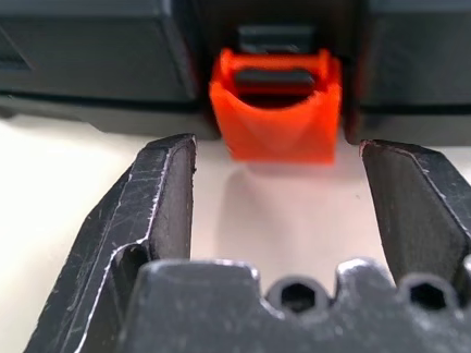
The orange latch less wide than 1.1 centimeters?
no
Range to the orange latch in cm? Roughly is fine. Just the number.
9
